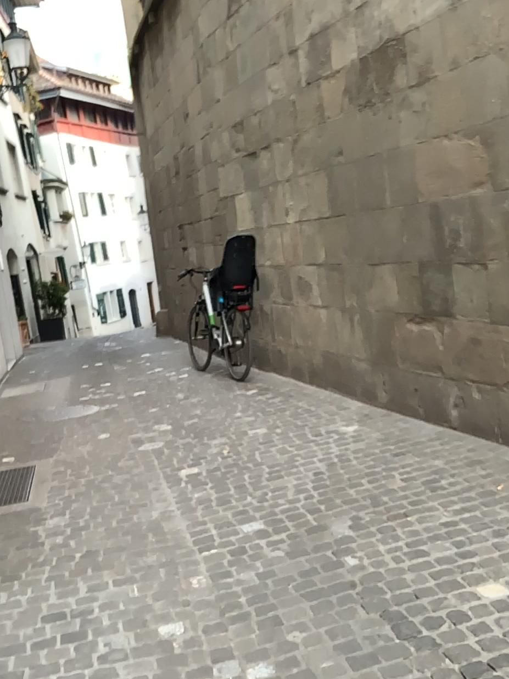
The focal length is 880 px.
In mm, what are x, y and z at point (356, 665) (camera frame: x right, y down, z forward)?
(327, 1052, 2845)

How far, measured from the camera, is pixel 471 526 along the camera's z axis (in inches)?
149

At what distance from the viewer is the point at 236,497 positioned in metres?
4.76

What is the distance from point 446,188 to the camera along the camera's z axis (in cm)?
488

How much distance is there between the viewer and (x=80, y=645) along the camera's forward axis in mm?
3221

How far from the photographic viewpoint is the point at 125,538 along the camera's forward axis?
14.3 feet

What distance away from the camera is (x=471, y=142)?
465 cm

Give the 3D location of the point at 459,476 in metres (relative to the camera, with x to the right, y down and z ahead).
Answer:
(1.03, 0.69, 4.46)

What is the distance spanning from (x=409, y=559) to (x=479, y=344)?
169 centimetres

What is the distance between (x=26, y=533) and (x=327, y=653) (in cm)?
220

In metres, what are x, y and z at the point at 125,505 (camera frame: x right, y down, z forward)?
(-0.72, 0.93, 4.92)

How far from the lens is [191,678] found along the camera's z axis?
2909 millimetres

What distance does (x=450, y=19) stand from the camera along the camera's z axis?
15.8 feet

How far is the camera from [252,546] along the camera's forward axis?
13.2 ft
